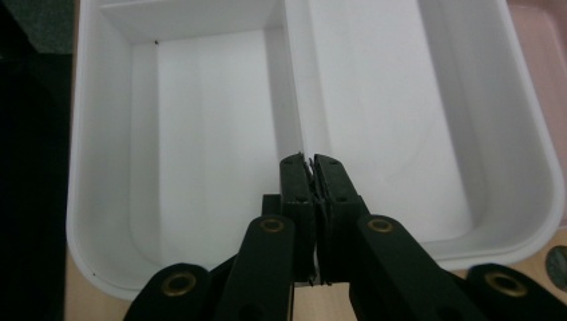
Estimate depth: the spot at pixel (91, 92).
~17.2 centimetres

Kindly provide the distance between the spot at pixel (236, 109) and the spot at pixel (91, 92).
~9.2 centimetres

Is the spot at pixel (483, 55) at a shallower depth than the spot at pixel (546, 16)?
yep

